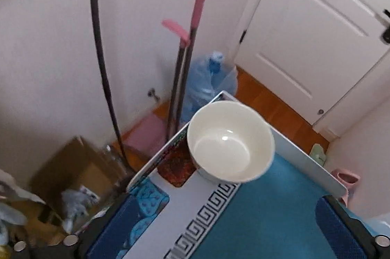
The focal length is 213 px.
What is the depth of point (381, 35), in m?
0.612
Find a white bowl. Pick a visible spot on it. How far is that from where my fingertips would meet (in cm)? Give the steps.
Where the fingertips would meet: at (226, 196), depth ≈ 13.1 cm
White bowl: at (231, 142), depth ≈ 26.5 cm
Ahead = object depth - fingertip depth = 26.5 - 13.1 = 13.4 cm
Right of the fingertips ≈ 0.7 cm
Down from the fingertips ≈ -3.4 cm
Total distance = sqrt(ahead^2 + right^2 + down^2) = sqrt(13.4^2 + 0.7^2 + (-3.4)^2) = 13.8 cm
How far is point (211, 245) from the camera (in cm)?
21.8
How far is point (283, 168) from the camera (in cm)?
28.9
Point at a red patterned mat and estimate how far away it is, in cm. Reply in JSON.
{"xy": [176, 166], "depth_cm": 24.6}
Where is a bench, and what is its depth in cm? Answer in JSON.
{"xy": [307, 162], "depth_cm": 27.8}
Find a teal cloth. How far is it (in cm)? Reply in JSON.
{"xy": [262, 224], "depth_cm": 24.5}
